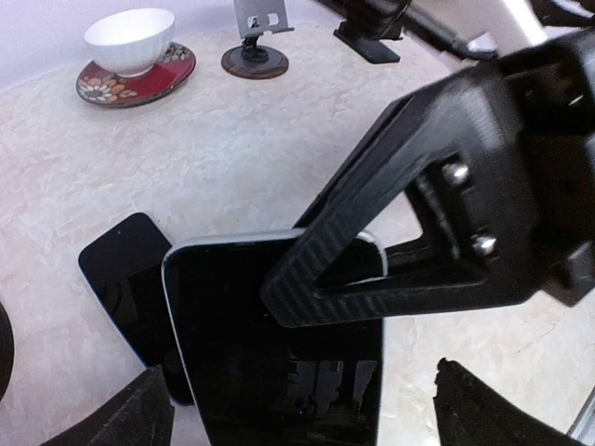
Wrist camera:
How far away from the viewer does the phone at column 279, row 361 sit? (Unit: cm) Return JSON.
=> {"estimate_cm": 10.4}
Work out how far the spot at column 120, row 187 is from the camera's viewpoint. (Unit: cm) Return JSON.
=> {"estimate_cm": 27.2}
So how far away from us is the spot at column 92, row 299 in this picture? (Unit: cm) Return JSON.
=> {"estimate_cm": 21.2}
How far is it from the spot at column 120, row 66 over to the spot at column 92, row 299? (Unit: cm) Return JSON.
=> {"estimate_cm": 27.0}
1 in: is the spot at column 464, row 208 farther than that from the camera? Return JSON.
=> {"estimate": true}
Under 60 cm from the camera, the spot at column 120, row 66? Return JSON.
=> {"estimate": true}
